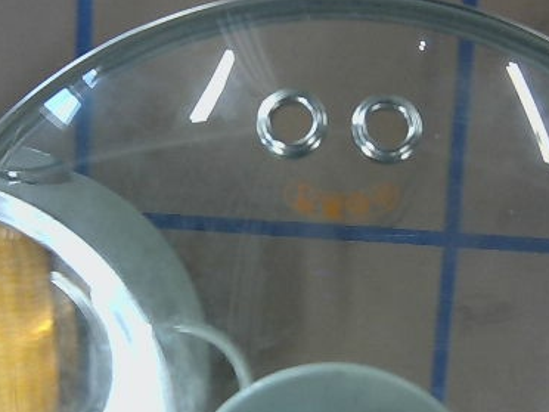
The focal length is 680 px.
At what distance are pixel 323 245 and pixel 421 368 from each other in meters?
0.113

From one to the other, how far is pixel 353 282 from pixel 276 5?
28.3 centimetres

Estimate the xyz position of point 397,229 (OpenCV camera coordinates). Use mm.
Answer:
(80, 15, 442)

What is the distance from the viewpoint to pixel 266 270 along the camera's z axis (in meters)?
0.380

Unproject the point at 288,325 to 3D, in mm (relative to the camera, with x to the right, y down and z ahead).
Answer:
(8, 70, 395)

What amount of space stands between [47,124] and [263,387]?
100 millimetres

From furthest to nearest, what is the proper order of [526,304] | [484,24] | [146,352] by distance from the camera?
[526,304] > [146,352] > [484,24]

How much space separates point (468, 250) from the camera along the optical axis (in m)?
0.444

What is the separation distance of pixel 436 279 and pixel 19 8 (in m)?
0.321

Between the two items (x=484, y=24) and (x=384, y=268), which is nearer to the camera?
(x=484, y=24)

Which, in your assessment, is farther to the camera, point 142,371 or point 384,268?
point 384,268

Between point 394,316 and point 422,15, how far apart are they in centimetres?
30.6

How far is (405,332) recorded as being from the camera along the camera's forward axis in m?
0.456

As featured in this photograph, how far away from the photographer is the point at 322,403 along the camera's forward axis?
147mm

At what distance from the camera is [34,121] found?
0.634 feet

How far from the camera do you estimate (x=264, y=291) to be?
379 millimetres

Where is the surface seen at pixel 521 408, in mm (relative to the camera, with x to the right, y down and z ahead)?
(154, 126, 420)

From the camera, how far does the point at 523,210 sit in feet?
1.331

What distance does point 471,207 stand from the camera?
1.439 feet

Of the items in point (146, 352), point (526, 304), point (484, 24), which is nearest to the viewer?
point (484, 24)

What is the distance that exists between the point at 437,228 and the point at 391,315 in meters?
0.066

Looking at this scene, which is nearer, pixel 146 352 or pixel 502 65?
pixel 502 65

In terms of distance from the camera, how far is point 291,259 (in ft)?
1.342
